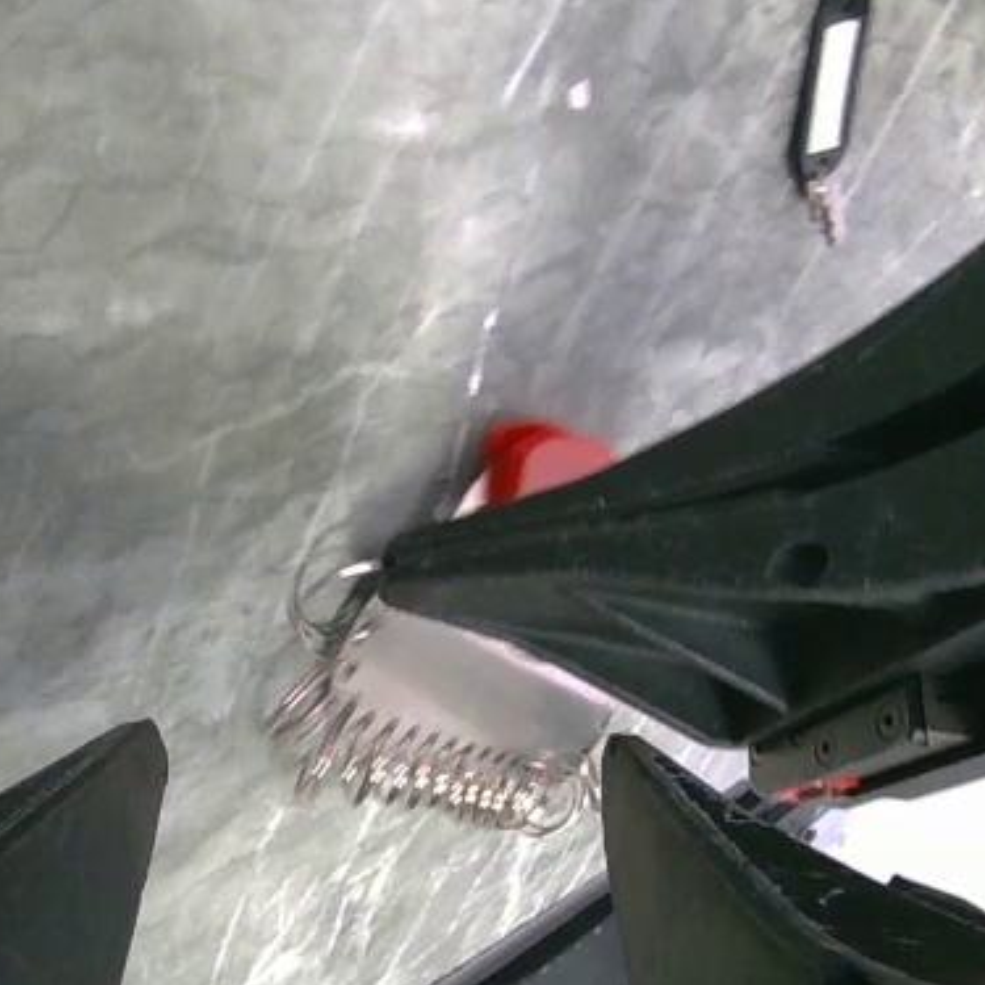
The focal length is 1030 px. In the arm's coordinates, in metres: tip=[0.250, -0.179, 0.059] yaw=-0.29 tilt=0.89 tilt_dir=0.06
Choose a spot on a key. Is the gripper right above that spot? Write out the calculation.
Key: at (820, 140)
Where the gripper would land: (167, 619)
Offset right in the picture ≈ 0.208 m
Offset up in the picture ≈ 0.051 m
Picture right, in the arm's axes = (cos(yaw), sin(yaw)) = (cos(-0.29), sin(-0.29)) = (0.958, -0.286)
Picture up, in the arm's axes = (-sin(yaw), cos(yaw)) = (0.286, 0.958)
Move = offset right × picture right + offset up × picture up = 0.208 × (0.958, -0.286) + 0.051 × (0.286, 0.958) = (0.214, -0.011) m
Goal = tip + move = (0.250, -0.179) + (0.214, -0.011) = (0.464, -0.190) m
Distance to move = √(0.214² + (-0.011)²) = 0.214 m
Lined up (within 0.02 m)? 0.214 ≥ 0.02, so no
